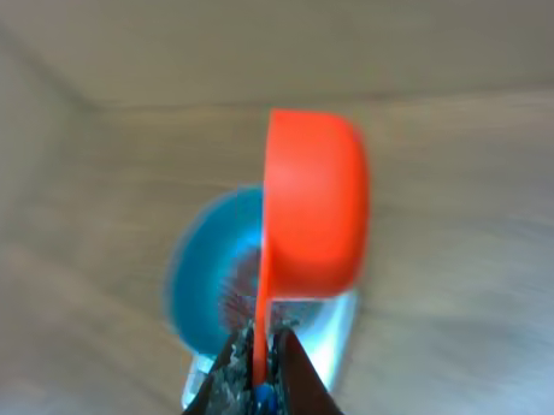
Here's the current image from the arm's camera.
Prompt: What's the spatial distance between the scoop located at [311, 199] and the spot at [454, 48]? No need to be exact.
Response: About 15 inches, straight-line.

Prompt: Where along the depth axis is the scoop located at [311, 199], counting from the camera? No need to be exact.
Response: Depth: 4 inches.

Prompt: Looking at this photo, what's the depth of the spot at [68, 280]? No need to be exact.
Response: Approximately 27 inches.

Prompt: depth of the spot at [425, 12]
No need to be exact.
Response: Around 15 inches.

